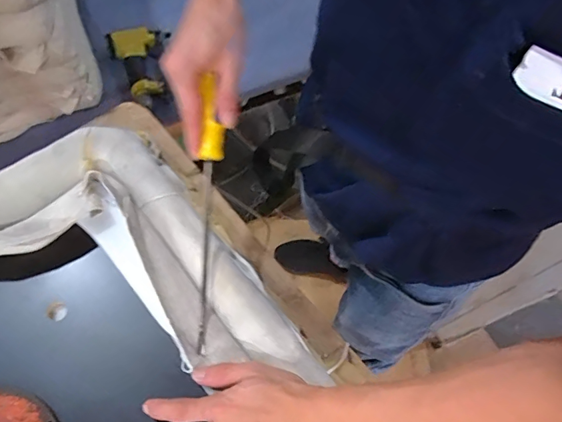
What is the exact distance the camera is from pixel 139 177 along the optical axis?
499 mm

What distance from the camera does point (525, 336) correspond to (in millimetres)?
1517

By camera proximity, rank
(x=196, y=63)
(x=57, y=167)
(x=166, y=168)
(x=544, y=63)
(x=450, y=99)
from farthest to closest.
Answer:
(x=166, y=168) > (x=57, y=167) > (x=196, y=63) > (x=450, y=99) > (x=544, y=63)

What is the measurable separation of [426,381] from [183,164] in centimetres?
41.5

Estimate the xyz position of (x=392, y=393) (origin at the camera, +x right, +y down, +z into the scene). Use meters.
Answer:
(0.080, 0.135, 0.334)

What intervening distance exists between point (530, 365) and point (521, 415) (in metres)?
0.033

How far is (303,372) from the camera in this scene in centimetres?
41.8

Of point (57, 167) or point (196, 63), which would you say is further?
point (57, 167)

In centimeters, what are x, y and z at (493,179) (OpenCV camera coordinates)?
(12.3, -1.7, 29.0)

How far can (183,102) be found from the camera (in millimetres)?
438

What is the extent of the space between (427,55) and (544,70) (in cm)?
5.5

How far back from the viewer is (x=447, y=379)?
0.322 m

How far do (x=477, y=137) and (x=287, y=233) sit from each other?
1156 mm

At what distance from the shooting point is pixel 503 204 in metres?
0.320

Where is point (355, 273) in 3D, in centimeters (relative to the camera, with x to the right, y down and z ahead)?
(10.0, 8.8, 63.3)

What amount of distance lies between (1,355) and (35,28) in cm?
54.7

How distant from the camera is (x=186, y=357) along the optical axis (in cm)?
41.9

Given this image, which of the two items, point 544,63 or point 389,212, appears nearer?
point 544,63

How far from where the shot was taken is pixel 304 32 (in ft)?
4.109

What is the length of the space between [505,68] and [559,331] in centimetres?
153.6

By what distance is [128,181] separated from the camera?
19.43 inches

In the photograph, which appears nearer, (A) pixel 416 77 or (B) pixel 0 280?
(A) pixel 416 77

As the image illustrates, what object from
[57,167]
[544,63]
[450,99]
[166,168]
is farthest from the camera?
[166,168]
